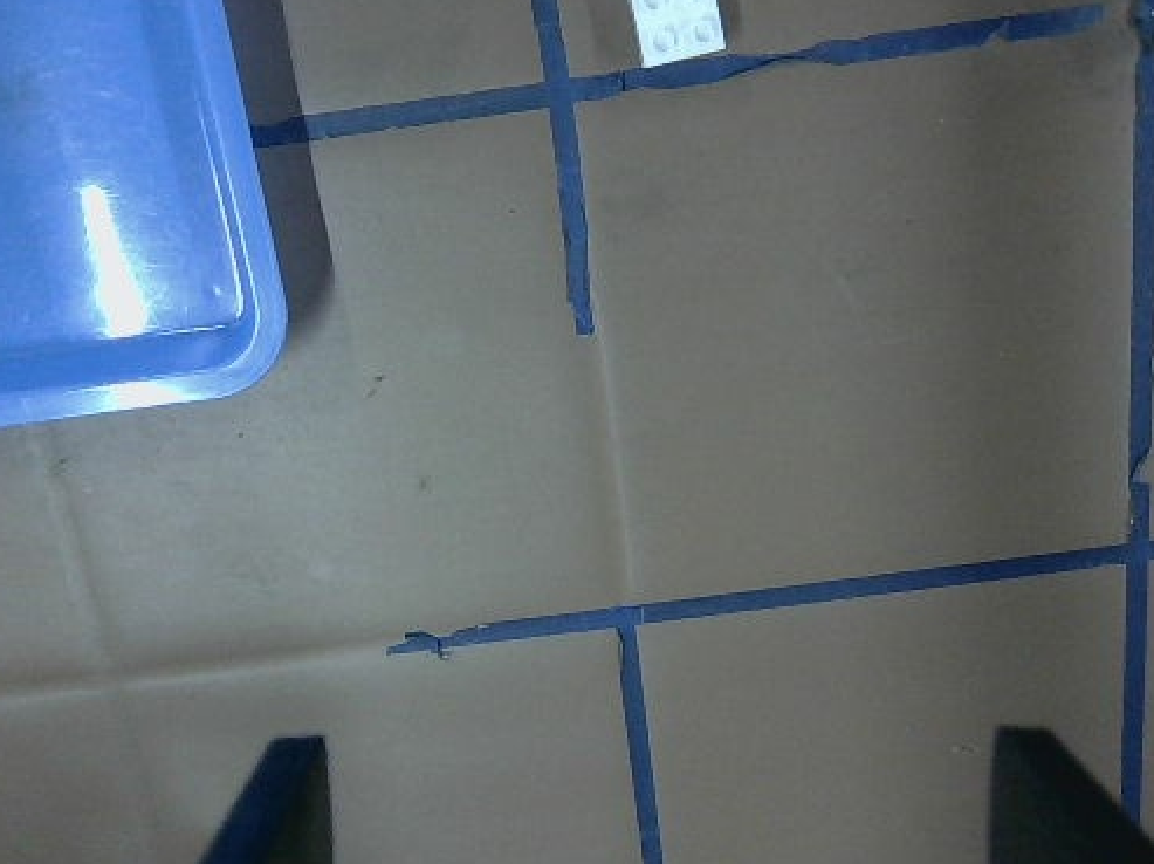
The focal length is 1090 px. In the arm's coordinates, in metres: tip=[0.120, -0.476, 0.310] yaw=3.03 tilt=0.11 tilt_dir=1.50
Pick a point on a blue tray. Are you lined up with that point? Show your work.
Blue tray: at (45, 244)
Spot straight below the gripper: (598, 335)
Offset right in the image ≈ -0.233 m
Offset up in the image ≈ 0.044 m
Image right, in the arm's axes = (cos(yaw), sin(yaw)) = (cos(3.03), sin(3.03)) = (-0.994, 0.111)
Image up, in the arm's axes = (-sin(yaw), cos(yaw)) = (-0.111, -0.994)
Move = offset right · image right + offset up · image up = -0.233 · (-0.994, 0.111) + 0.044 · (-0.111, -0.994) = (0.227, -0.070) m
Target = tip + move = (0.120, -0.476) + (0.227, -0.070) = (0.347, -0.546) m
Distance to move = √(0.227² + (-0.070)²) = 0.238 m
Lined up (within 0.02 m)? 0.238 ≥ 0.02, so no
